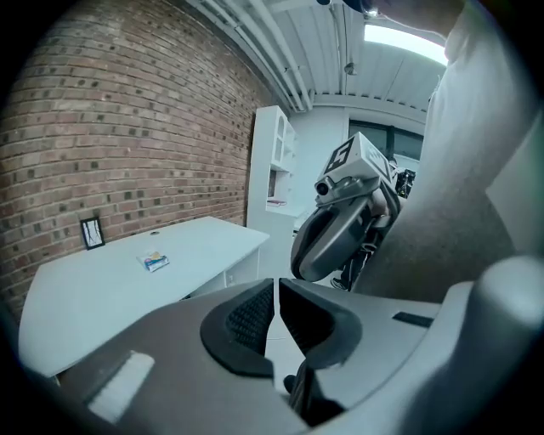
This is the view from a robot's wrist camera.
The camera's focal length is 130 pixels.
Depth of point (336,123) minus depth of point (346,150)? 1.768 m
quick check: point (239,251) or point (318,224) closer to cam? point (318,224)
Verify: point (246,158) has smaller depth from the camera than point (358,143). no
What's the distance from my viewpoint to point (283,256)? 1.448 m
